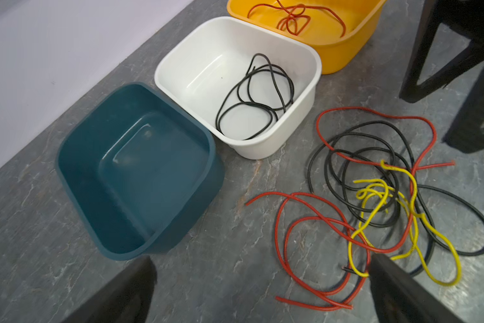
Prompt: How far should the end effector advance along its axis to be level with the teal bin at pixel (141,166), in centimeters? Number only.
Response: 23.6

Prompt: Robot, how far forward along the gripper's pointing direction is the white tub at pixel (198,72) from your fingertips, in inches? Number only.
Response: 14.0

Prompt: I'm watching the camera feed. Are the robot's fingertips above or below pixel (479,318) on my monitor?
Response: above

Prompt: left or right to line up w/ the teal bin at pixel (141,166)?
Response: left

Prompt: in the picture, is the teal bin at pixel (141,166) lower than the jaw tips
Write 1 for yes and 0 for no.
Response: 0

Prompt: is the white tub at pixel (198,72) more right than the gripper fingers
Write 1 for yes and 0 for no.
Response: 0

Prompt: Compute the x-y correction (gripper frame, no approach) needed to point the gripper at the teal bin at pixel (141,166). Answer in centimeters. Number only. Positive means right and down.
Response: [-18.2, 9.6]

